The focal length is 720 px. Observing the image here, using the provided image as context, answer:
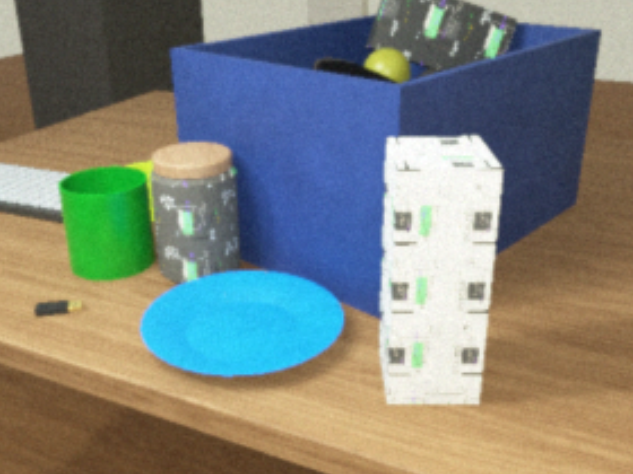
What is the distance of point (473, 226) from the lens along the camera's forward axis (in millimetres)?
498

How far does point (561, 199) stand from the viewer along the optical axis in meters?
0.90

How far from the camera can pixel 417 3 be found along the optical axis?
0.87 metres

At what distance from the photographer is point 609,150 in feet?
3.77

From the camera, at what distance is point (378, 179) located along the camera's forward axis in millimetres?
625

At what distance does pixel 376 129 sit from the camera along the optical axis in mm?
609

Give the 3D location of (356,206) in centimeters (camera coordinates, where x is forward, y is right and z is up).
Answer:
(65.3, 3.6, 2.8)

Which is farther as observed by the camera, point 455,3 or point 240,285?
point 455,3

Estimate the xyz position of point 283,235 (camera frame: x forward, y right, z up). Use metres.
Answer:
(0.733, -0.034, 0.002)

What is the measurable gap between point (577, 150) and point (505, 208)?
0.581 ft

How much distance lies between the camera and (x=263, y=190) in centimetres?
73.2

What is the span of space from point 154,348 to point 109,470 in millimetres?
970

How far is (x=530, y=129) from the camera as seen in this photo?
77.9 centimetres

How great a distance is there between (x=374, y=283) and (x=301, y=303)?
7.2 cm

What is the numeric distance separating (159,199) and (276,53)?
0.27 metres
